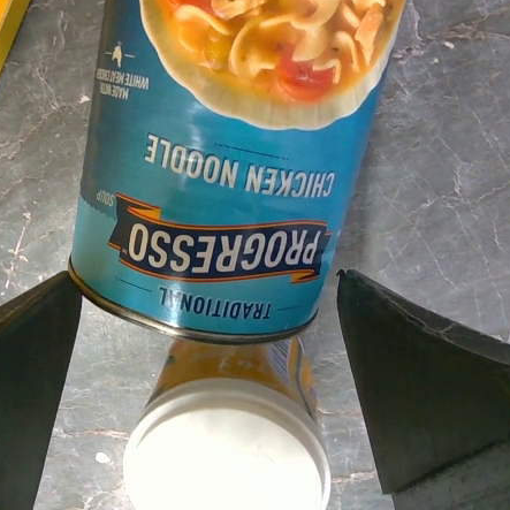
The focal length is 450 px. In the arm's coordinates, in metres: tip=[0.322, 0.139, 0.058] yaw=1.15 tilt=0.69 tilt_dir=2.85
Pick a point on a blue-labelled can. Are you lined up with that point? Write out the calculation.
Blue-labelled can: pixel (242, 66)
Where the gripper would land if lowered straight down: (207, 285)
Offset right in the picture ≈ 0.012 m
Offset up in the picture ≈ 0.063 m
Picture right, in the arm's axes = (cos(yaw), sin(yaw)) = (cos(1.15), sin(1.15)) = (0.408, 0.913)
Picture up, in the arm's axes = (-sin(yaw), cos(yaw)) = (-0.913, 0.408)
Move = offset right × picture right + offset up × picture up = 0.012 × (0.408, 0.913) + 0.063 × (-0.913, 0.408) = (-0.053, 0.037) m
New position = tip + move = (0.322, 0.139) + (-0.053, 0.037) = (0.269, 0.176) m
Distance to move = √((-0.053)² + 0.037²) = 0.065 m
Lined up (within 0.02 m)? 0.065 ≥ 0.02, so no
